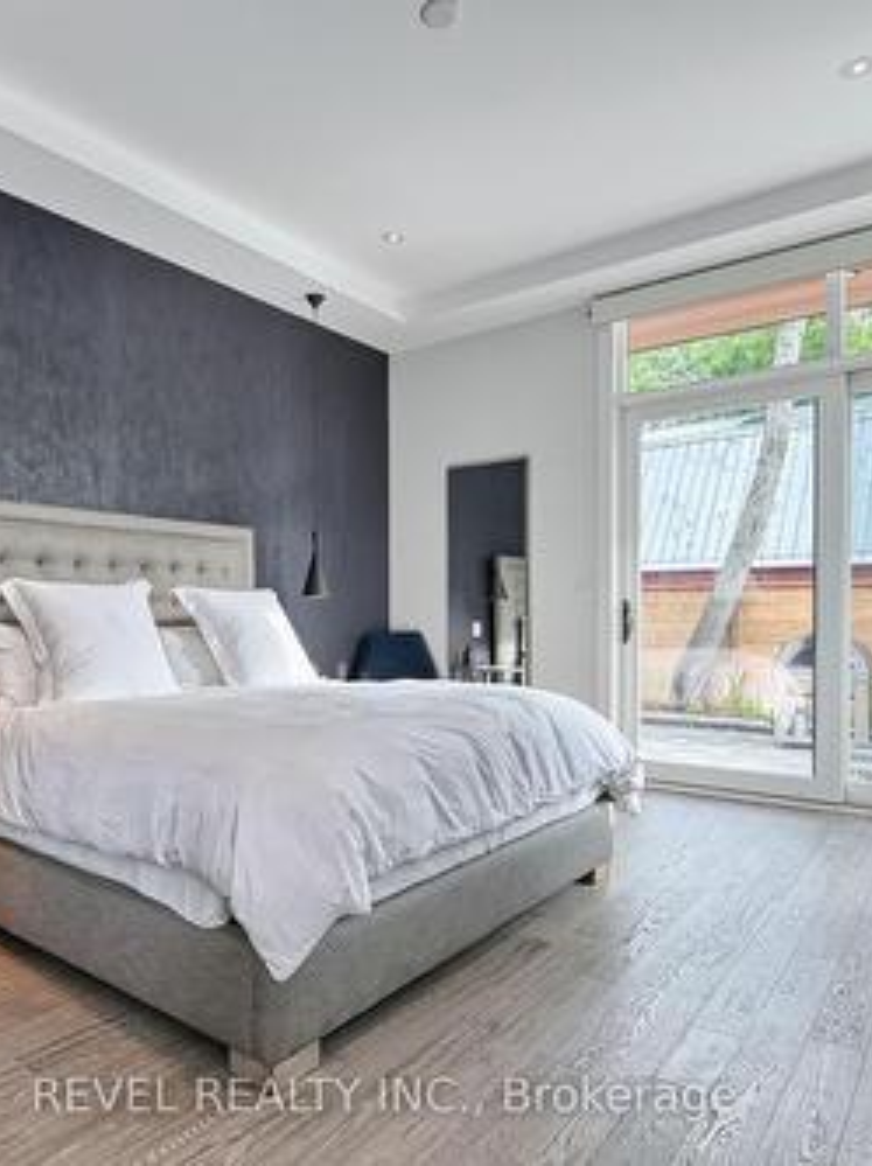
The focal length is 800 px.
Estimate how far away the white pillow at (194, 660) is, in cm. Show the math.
Opposite edges: (176, 625), (203, 687)
Actual size ≈ 32.1 cm
Apparent size = √((203 - 176)² + (687 - 625)²) = 68 px
Depth = focal length · actual size / apparent size = 800 · 32.1 / 68 = 377.6 cm
